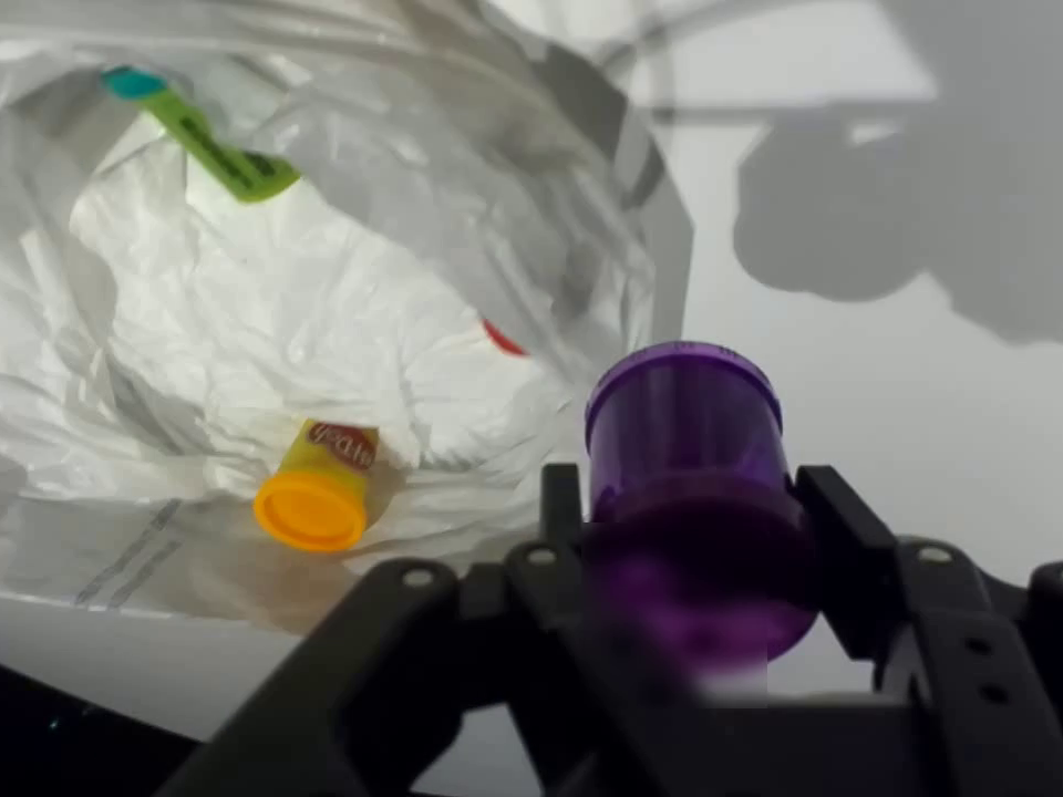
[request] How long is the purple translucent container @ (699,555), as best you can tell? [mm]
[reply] Roughly 68 millimeters
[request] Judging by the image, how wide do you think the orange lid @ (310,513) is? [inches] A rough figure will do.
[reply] Roughly 2 inches
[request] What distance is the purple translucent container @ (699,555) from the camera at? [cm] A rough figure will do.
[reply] Roughly 14 centimeters
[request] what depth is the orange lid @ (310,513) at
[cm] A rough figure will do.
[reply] Roughly 38 centimeters
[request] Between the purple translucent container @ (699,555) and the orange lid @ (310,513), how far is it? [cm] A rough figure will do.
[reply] Roughly 28 centimeters
